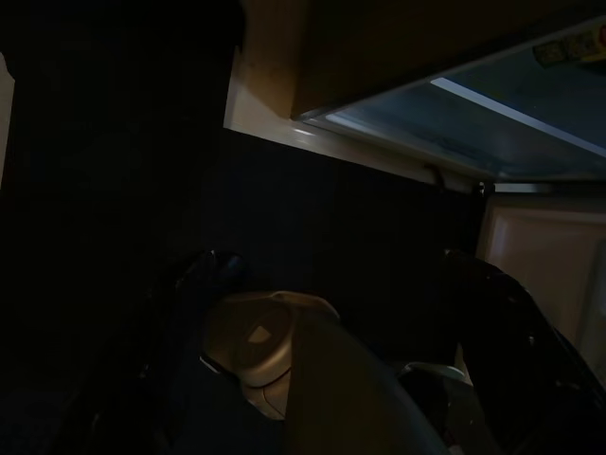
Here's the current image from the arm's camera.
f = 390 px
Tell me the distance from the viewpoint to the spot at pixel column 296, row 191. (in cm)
Roughly 70.8 cm
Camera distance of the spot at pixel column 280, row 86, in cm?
Roughly 68.0 cm
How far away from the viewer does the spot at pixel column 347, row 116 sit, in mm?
Roughly 652 mm
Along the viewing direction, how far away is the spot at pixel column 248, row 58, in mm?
Roughly 651 mm
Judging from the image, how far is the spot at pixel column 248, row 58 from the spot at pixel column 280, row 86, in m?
Roughly 0.072 m
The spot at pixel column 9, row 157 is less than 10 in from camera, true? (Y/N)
N
